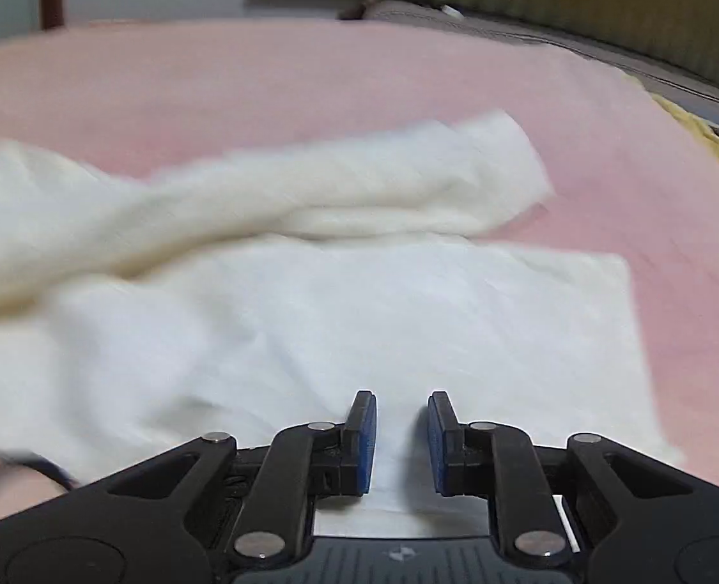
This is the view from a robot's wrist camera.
Figure out whether the spot at (553, 10) or the spot at (360, 263) is nearer the camera.
The spot at (360, 263).
Figure out whether the spot at (211, 64) or the spot at (361, 4) is nearer the camera.
The spot at (211, 64).
Figure out whether the spot at (438, 97) or the spot at (328, 50) is nearer the camera.
The spot at (438, 97).
In three-dimensional space, how far apart are the spot at (328, 50) and the spot at (211, 64)? A rough figure will do. Spell it out.
Thirteen centimetres.
Guess how far the spot at (549, 7) is from the lens. A rough figure will do. Spell it out.
One hundred thirteen centimetres.
Measure the spot at (438, 97) to the spot at (360, 263), straight line. A rough figure will do. Spell it out.
Twenty-six centimetres.
